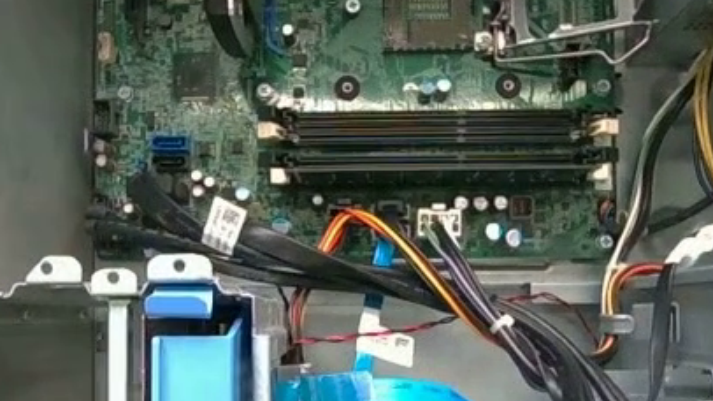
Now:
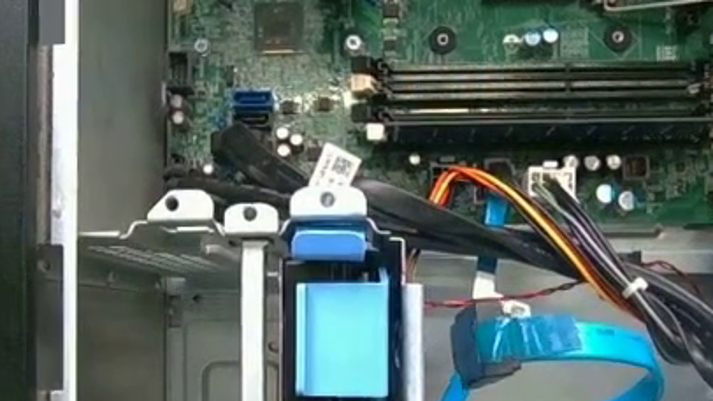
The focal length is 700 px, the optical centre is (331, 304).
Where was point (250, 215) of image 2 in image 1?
[113, 279]
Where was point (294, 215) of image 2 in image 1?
[150, 278]
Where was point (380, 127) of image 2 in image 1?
[281, 172]
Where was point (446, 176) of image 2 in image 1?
[340, 218]
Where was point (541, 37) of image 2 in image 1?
[436, 87]
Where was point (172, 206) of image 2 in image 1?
[47, 270]
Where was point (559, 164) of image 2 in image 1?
[447, 206]
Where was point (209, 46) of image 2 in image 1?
[132, 93]
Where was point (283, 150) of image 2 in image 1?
[197, 191]
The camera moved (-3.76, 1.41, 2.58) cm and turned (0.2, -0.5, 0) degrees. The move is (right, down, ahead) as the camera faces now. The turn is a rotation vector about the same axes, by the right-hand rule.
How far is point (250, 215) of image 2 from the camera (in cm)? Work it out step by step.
Same point in image 1: (113, 279)
Lens distortion: small
With the camera's turn undone = (113, 279) rotated by (-0.2, 0.5, 0) degrees = (120, 282)
Shift in x = 120 - 250 = -130 px
Pixels from centre = 120 - 331 = -211 px
Depth = (focal length * move right - pixels from centre * move ahead) / shift = (700 * (-3.76) - (-211) * 2.58) / (-130) = (-2632 - (-544.38)) / (-130) = -2087.62 / (-130) = 16.1 cm
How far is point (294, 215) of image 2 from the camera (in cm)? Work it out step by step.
Same point in image 1: (150, 278)
Lens distortion: small
With the camera's turn undone = (150, 278) rotated by (-0.2, 0.5, 0) degrees = (157, 281)
Shift in x = 157 - 294 = -137 px
Pixels from centre = 157 - 331 = -174 px
Depth = (focal length * move right - pixels from centre * move ahead) / shift = (700 * (-3.76) - (-174) * 2.58) / (-137) = (-2632 - (-448.92)) / (-137) = -2183.08 / (-137) = 15.9 cm
